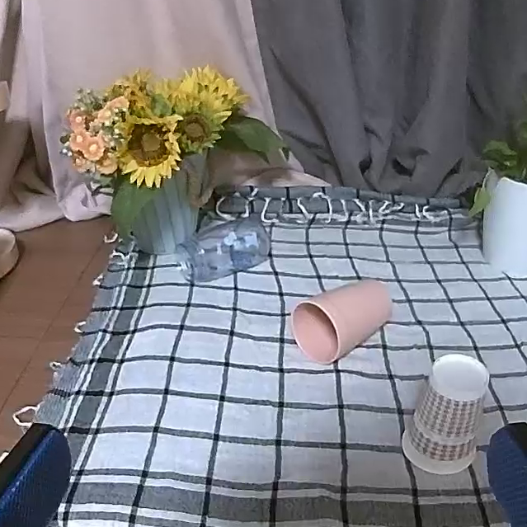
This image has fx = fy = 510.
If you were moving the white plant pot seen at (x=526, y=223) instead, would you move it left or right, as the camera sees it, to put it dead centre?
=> left
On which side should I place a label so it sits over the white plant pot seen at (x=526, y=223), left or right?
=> right
